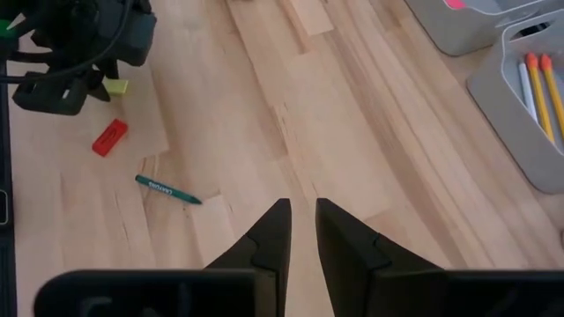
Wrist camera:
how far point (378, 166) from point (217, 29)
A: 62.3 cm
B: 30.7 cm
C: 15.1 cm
B
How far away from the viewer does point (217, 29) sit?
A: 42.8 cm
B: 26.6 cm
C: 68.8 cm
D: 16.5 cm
A
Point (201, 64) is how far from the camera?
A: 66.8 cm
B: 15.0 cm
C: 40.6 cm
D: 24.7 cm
C
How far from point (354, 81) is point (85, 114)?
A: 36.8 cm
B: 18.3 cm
A
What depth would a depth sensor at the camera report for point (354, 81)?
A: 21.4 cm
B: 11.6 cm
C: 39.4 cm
C
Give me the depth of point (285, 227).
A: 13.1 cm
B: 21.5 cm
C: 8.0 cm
C
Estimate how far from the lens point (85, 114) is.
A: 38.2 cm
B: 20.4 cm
A
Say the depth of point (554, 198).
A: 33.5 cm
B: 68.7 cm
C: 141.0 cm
A
